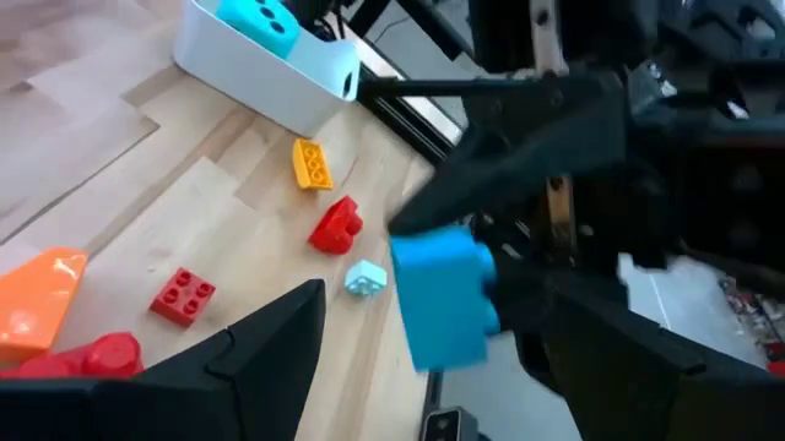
How far laterally do the gripper fingers have to travel to be aligned with the blue brick near column 444, row 294 in cm?
Answer:
Right 0.2cm
